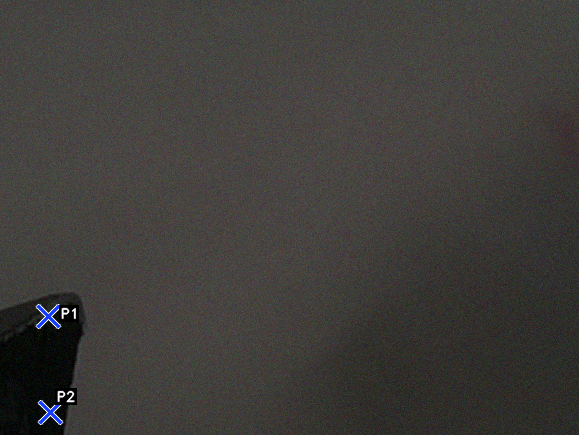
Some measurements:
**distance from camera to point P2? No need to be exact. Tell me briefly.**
Somewhere near 9 cm.

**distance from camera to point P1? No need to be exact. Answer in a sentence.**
The depth is 9 cm.

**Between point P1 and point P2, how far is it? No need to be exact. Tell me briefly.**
Close to 1 cm.

